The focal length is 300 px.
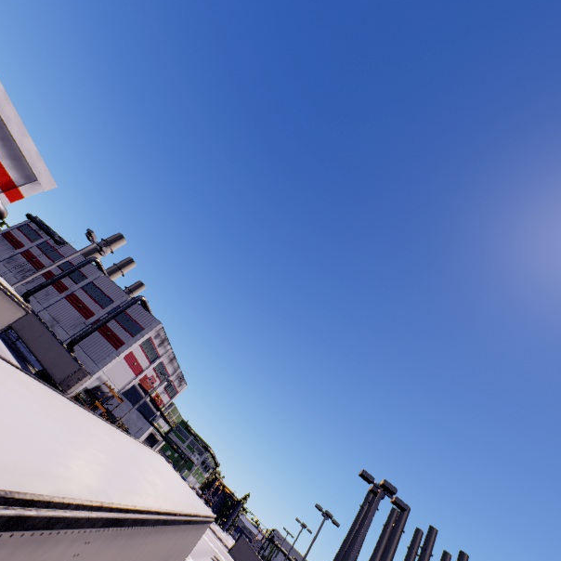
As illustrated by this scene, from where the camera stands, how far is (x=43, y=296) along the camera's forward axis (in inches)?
1909

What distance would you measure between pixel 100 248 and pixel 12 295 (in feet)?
34.0

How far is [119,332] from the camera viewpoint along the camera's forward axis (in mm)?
45170

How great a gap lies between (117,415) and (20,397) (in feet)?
165

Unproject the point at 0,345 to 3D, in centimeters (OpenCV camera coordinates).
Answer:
(-2883, 671, 3017)

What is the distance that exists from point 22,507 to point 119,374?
5018 centimetres

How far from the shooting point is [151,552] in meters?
5.32

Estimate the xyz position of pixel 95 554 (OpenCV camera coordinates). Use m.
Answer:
(-2.14, 3.14, 3.41)

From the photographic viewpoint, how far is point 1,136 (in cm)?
2045

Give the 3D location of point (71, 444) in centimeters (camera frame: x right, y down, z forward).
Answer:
(-263, 204, 369)

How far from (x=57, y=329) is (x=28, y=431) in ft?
173

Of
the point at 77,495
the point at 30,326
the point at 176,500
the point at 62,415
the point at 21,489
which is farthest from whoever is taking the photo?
the point at 30,326

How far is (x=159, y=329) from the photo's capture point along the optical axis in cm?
4723

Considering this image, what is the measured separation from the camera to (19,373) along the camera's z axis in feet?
14.0

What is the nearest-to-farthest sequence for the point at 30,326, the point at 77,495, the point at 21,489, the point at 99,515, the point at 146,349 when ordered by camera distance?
the point at 21,489, the point at 77,495, the point at 99,515, the point at 30,326, the point at 146,349

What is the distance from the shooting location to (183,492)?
7804 millimetres

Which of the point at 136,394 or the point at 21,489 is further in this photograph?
the point at 136,394

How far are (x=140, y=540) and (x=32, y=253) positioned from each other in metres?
67.6

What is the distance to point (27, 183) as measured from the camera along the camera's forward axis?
75.0 ft

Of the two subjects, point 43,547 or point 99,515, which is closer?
point 43,547

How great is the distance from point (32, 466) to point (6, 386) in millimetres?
1507

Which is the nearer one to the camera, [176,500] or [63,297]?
[176,500]

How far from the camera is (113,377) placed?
44259 millimetres
